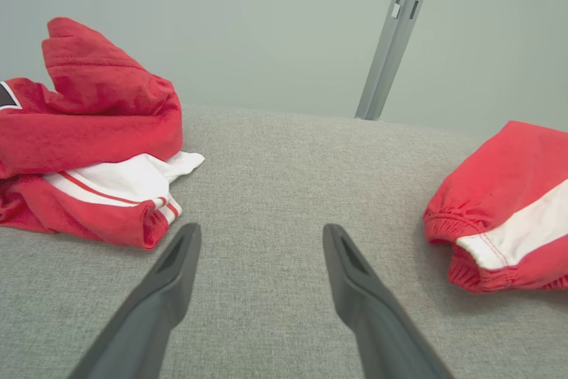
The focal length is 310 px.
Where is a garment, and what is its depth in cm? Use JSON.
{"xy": [16, 136], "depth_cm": 18.6}
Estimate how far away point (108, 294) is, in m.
0.172
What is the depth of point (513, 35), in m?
0.693
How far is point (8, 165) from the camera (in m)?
0.189
